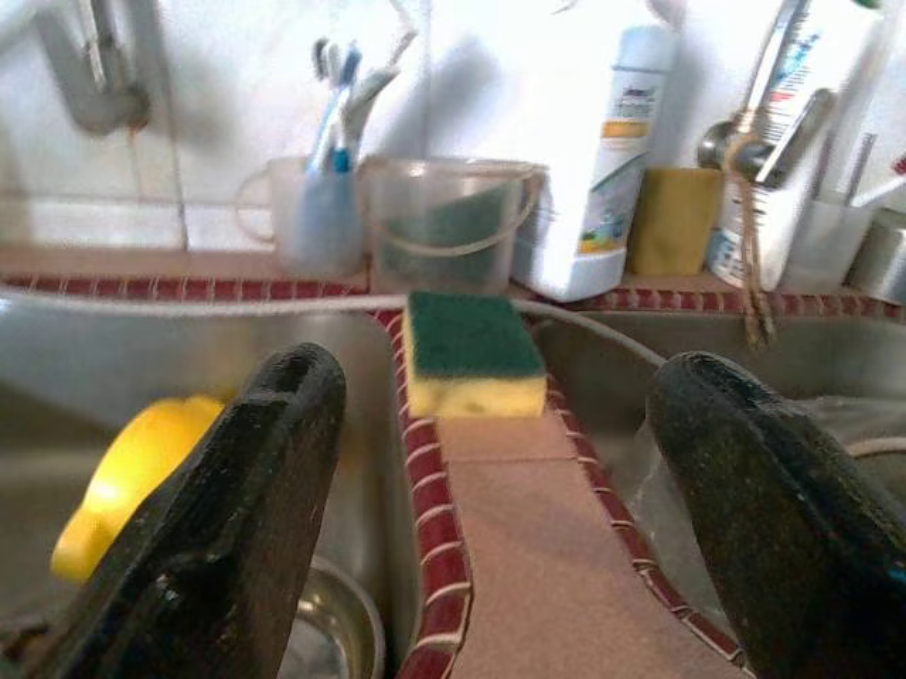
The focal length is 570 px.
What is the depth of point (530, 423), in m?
0.28
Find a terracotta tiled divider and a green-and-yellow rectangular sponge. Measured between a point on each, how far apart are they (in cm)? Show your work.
Terracotta tiled divider: at (538, 567), depth ≈ 20.2 cm
Green-and-yellow rectangular sponge: at (470, 355), depth ≈ 28.7 cm
Gap in the image plane ≈ 7.6 cm
Depth gap = 28.7 - 20.2 = 8.5 cm
Distance = sqrt(gap in the image plane^2 + depth gap^2) = sqrt(7.6^2 + 8.5^2) = 11.4 cm
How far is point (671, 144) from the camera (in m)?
0.47
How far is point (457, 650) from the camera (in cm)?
17.3
